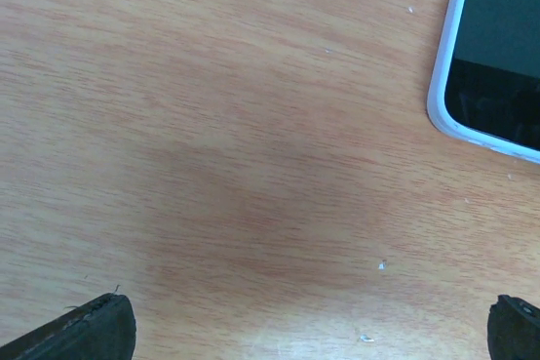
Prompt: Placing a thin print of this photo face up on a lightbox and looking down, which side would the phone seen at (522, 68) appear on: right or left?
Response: right

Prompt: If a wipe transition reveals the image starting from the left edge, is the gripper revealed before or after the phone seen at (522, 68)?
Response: before

